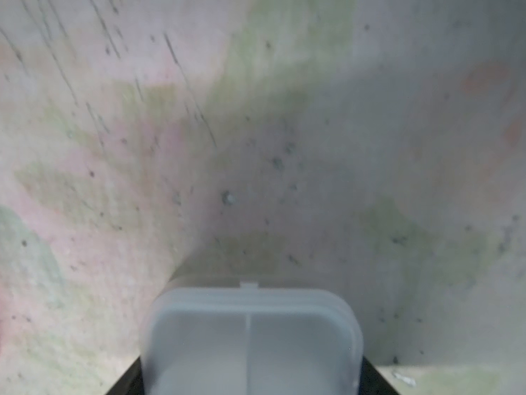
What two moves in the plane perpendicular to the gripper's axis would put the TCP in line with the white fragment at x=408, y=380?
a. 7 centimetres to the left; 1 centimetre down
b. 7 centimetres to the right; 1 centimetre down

b.

